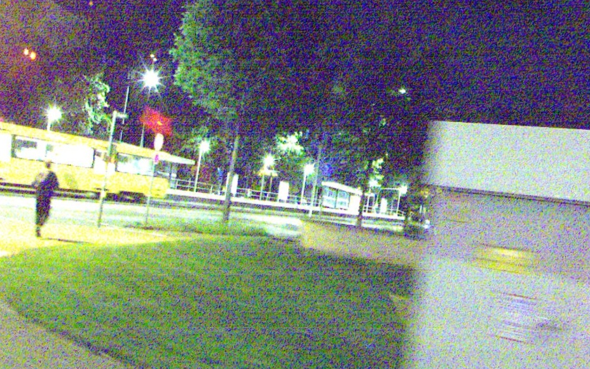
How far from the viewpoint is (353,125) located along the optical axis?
3656 centimetres

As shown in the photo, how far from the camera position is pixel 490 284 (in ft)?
10.2

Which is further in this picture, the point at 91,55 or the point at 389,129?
the point at 91,55

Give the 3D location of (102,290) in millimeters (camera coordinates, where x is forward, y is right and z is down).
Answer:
(6878, -2177, 1145)

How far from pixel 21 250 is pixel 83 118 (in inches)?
1880

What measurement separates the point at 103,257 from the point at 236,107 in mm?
18078

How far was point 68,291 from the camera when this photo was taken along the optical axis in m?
6.83

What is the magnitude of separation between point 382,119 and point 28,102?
32516 mm

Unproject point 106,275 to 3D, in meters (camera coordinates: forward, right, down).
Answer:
(7.63, -2.36, 1.08)

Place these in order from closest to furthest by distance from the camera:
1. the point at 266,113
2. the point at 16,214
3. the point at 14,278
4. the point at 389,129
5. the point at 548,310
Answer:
the point at 548,310, the point at 14,278, the point at 16,214, the point at 266,113, the point at 389,129

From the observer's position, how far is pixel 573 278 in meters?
2.97

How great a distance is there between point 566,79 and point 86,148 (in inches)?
1408

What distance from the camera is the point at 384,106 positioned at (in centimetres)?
3560

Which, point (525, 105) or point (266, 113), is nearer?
point (525, 105)

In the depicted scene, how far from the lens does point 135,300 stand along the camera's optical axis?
6.51 m

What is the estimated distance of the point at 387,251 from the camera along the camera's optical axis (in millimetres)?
8672

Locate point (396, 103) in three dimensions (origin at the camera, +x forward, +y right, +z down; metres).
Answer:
(35.90, 5.59, -4.34)

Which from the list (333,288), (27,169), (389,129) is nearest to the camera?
(333,288)

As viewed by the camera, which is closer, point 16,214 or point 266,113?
point 16,214

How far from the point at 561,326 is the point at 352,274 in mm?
4683

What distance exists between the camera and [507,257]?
311cm

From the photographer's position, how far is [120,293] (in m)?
6.76

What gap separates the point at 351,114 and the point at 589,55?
36.6 metres
